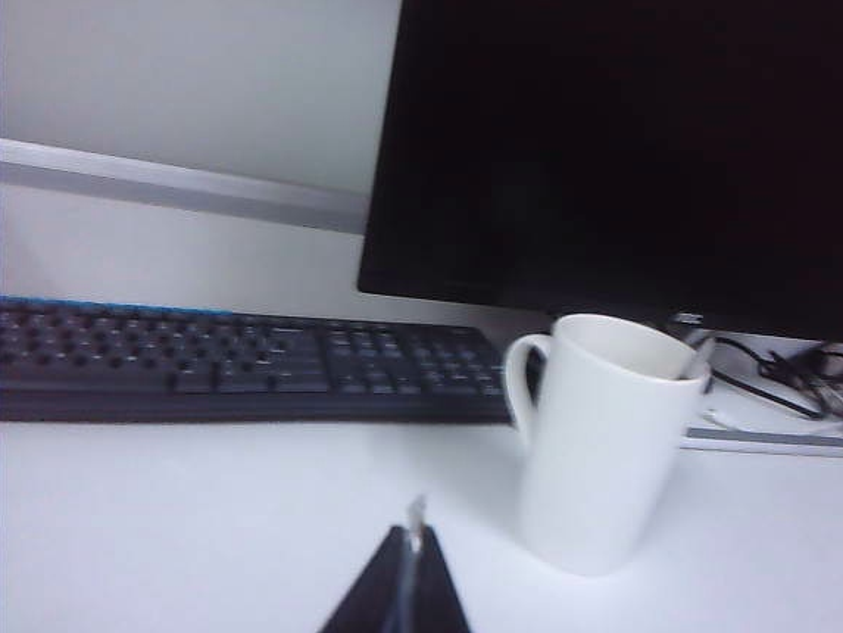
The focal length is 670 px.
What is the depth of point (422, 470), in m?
0.416
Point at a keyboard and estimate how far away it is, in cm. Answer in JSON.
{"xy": [249, 365], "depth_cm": 43.5}
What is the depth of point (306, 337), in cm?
49.3
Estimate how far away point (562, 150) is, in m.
0.462
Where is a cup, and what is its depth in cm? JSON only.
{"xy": [600, 442], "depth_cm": 32.6}
